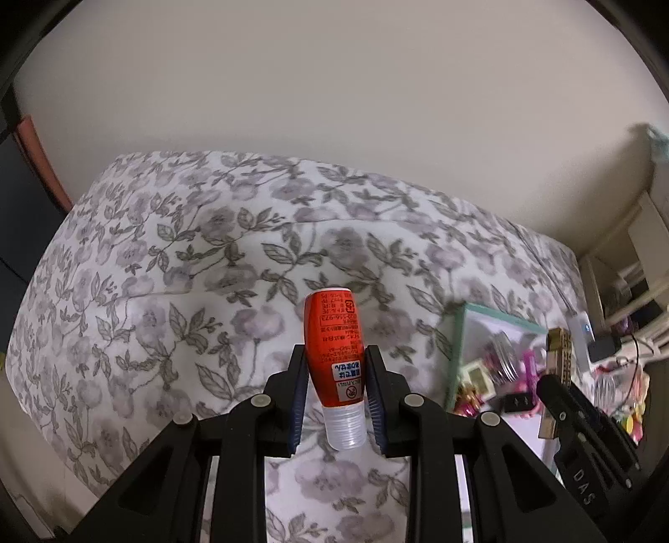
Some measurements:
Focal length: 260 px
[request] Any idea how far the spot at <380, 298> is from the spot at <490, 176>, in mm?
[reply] 343 millimetres.
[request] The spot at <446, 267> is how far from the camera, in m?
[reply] 0.368 metres.
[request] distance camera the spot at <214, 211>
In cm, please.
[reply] 38.8 centimetres.
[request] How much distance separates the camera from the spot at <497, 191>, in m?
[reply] 0.422 metres.
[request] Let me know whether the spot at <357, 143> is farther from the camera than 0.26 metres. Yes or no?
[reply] Yes.
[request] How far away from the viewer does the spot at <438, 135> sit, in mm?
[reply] 370 millimetres.
